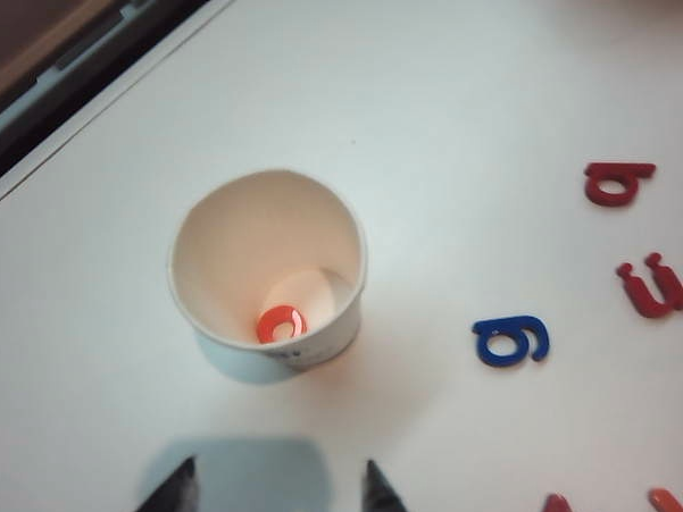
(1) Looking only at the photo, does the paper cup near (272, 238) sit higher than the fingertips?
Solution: Yes.
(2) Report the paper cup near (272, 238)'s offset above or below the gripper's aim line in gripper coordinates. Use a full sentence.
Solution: The TCP, moving up or down in gripper coordinates to center on the paper cup near (272, 238), needs to go 2.1 cm down.
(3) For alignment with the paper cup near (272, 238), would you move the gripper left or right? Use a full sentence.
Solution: To bring the tool in line with the paper cup near (272, 238), nudge it left.
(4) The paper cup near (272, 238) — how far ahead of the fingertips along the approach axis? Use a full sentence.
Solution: Projected onto the approach axis, the distance from the fingertips to the paper cup near (272, 238) comes to 14.9 cm.
